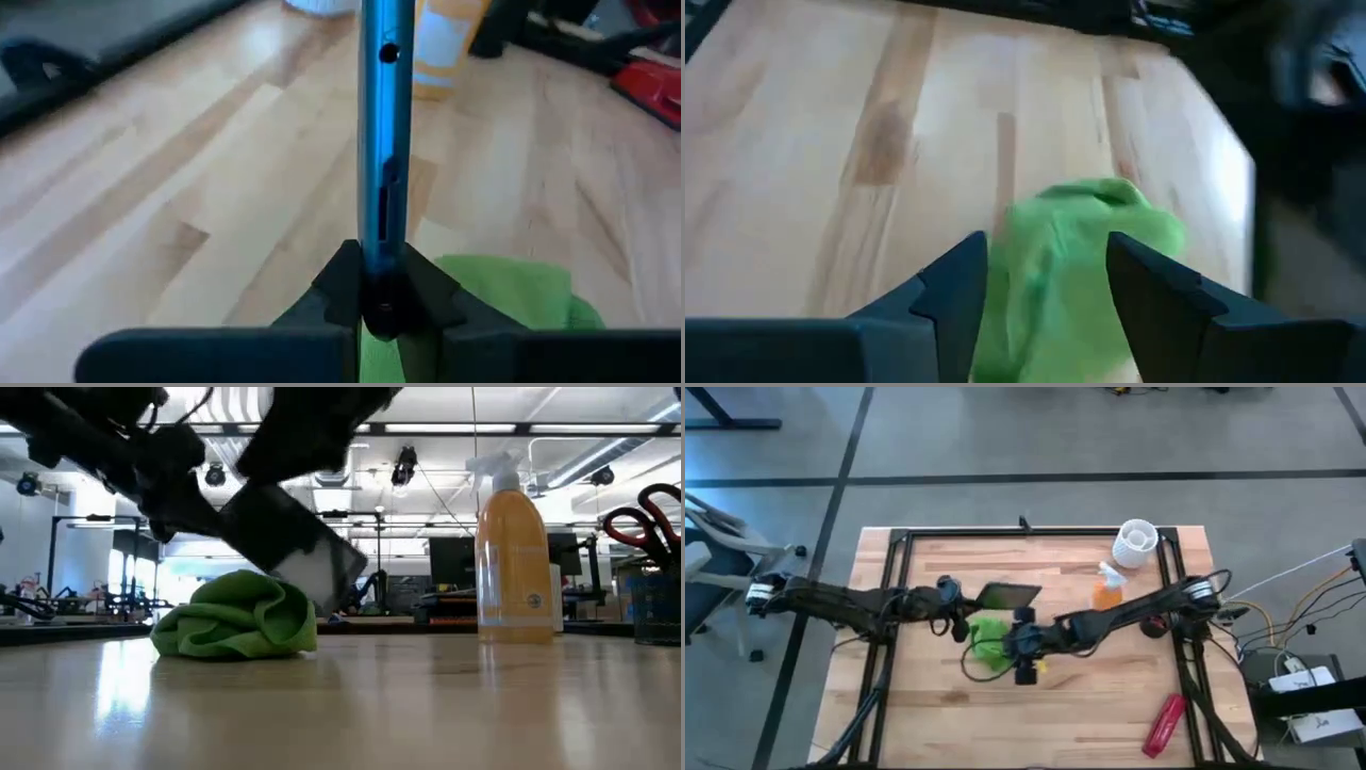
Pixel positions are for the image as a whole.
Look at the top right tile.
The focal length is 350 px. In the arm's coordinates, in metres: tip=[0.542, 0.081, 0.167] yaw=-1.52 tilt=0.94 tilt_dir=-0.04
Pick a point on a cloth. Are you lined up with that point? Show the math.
Cloth: at (1057, 265)
Where the gripper would land if lowered vertically: (1017, 327)
Gap right in the picture ≈ 0.023 m
Gap up in the picture ≈ 0.036 m
Picture right, in the arm's axes = (cos(yaw), sin(yaw)) = (cos(-1.52), sin(-1.52)) = (0.051, -0.999)
Picture up, in the arm's axes = (-sin(yaw), cos(yaw)) = (0.999, 0.051)
Move = gap right · picture right + gap up · picture up = 0.023 · (0.051, -0.999) + 0.036 · (0.999, 0.051) = (0.037, -0.021) m
New position = tip + move = (0.542, 0.081) + (0.037, -0.021) = (0.579, 0.060) m
Length of the move = √(0.037² + (-0.021)²) = 0.043 m
Lined up (within 0.02 m)? 0.043 ≥ 0.02, so no
